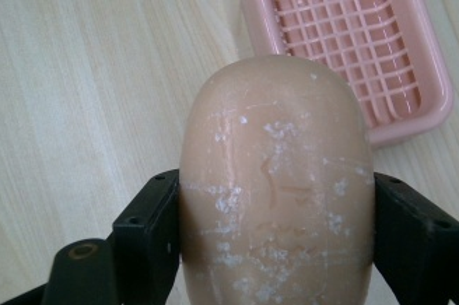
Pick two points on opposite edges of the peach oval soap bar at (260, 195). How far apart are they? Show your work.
Physical size ≈ 4.9 cm
Opposite edges: (181, 195), (372, 195)
Apparent size = 372 - 181 = 191 px
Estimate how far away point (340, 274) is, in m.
0.072
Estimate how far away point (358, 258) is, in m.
0.075
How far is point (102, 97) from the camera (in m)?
0.177
